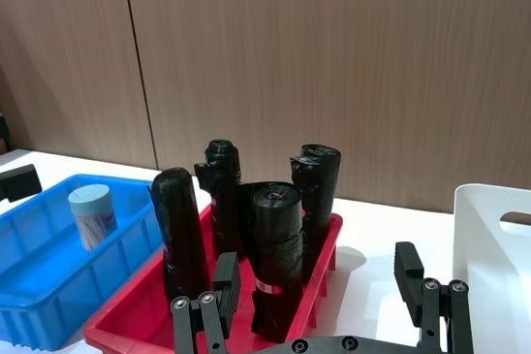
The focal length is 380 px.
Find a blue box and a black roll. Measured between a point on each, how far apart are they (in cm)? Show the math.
Blue box: at (56, 283), depth ≈ 36.6 cm
Black roll: at (186, 274), depth ≈ 38.9 cm
Offset in the image plane ≈ 11.9 cm
Depth offset = 38.9 - 36.6 = 2.3 cm
Distance = sqrt(offset in the image plane^2 + depth offset^2) = sqrt(11.9^2 + 2.3^2) = 12.1 cm
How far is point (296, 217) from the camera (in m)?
0.333
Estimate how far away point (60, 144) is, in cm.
82.4
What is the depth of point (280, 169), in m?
0.676
